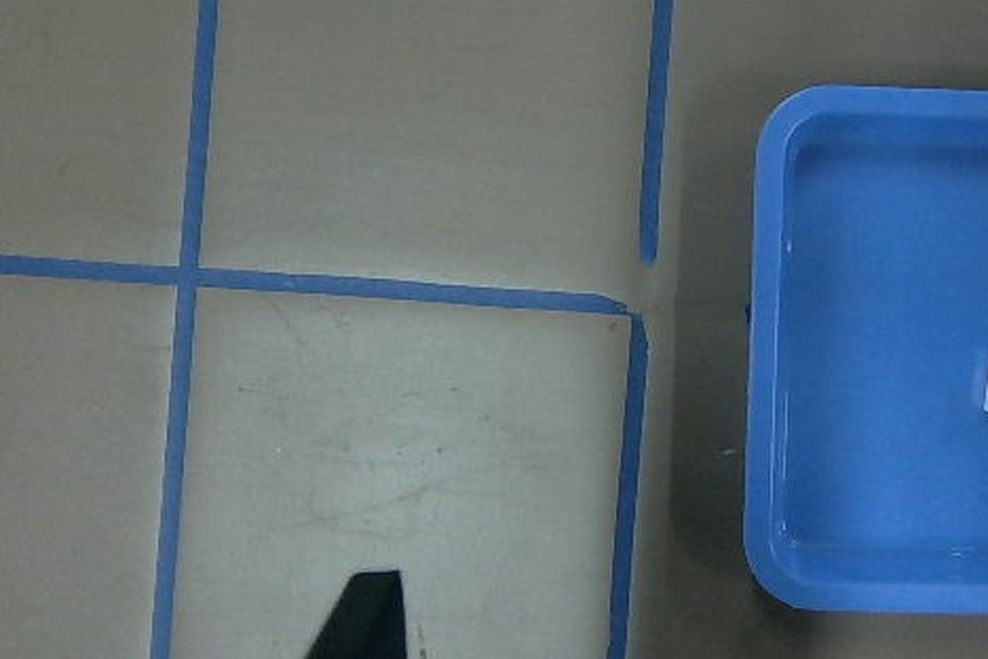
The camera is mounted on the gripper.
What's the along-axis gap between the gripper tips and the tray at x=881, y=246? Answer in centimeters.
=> approx. 37.3 centimeters
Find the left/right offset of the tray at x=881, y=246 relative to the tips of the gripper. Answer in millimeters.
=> right by 119 millimeters
